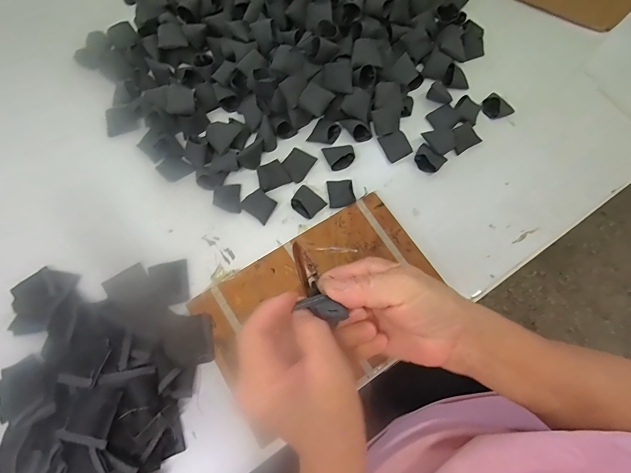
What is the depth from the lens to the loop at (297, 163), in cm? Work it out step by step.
Edge pixels: (311, 155), (292, 181)
Real span across the view ~ 4.3 cm
Span in the image = sqrt((311 - 292)**2 + (181 - 155)**2) = 32 px
Focal length ~ 350 px
Depth = focal length * real span / span in the image = 350 * 4.3 / 32 = 47.0 cm
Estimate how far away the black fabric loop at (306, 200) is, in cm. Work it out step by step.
Edge pixels: (295, 192), (319, 211)
Real span across the view ~ 4.0 cm
Span in the image = sqrt((319 - 295)**2 + (211 - 192)**2) = 31 px
Depth = focal length * real span / span in the image = 350 * 4.0 / 31 = 45.2 cm
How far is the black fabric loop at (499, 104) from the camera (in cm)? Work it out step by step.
Edge pixels: (489, 95), (509, 115)
Real span across the view ~ 4.1 cm
Span in the image = sqrt((509 - 489)**2 + (115 - 95)**2) = 28 px
Depth = focal length * real span / span in the image = 350 * 4.1 / 28 = 51.2 cm
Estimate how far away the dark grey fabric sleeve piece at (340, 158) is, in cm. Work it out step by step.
Edge pixels: (323, 154), (354, 154)
Real span across the view ~ 4.3 cm
Span in the image = 354 - 323 = 31 px
Depth = focal length * real span / span in the image = 350 * 4.3 / 31 = 48.5 cm
